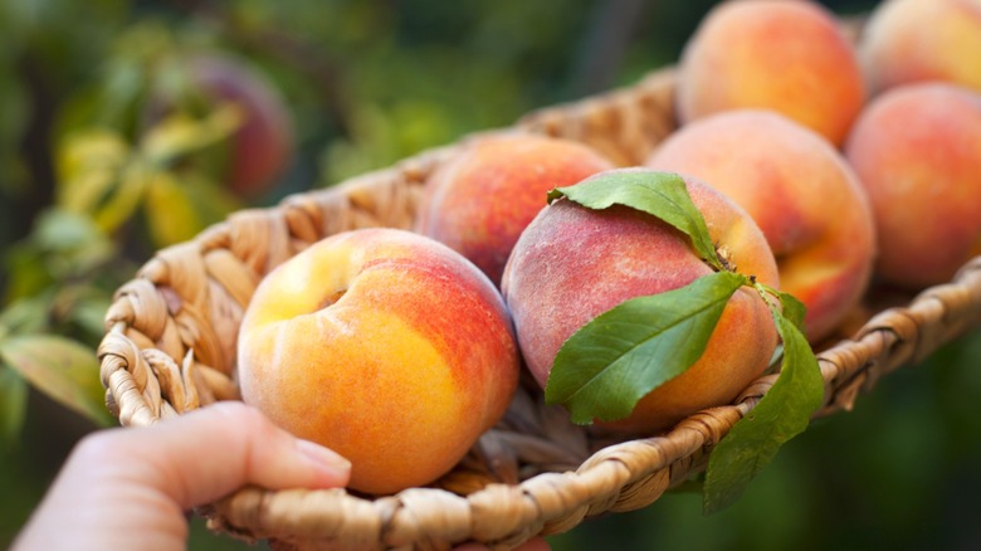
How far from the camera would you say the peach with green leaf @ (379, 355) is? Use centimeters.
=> 37.8
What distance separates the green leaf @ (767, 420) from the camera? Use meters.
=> 0.375
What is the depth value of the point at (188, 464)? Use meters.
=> 0.329
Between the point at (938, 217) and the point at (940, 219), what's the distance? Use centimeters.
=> 0.1
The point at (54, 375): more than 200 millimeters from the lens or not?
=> yep
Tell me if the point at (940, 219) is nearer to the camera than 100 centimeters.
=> yep
